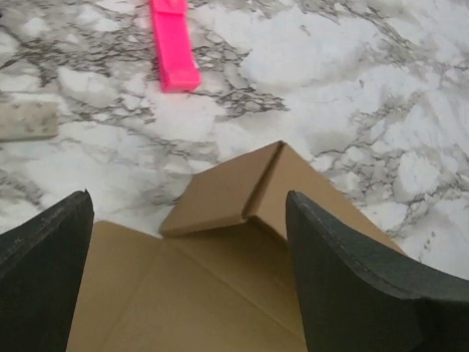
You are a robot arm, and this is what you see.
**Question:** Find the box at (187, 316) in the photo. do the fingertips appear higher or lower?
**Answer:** In the photo, the fingertips appear higher than the box at (187, 316).

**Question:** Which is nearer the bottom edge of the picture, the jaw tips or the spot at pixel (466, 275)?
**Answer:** The spot at pixel (466, 275) is closer to the bottom edge than the jaw tips.

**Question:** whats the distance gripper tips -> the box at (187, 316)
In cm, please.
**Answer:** Estimated at 16.0cm.

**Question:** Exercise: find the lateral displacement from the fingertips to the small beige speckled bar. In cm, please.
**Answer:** About 9.8cm to the left.

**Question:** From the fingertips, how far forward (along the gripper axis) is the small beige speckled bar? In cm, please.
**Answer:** 8.5cm or so.

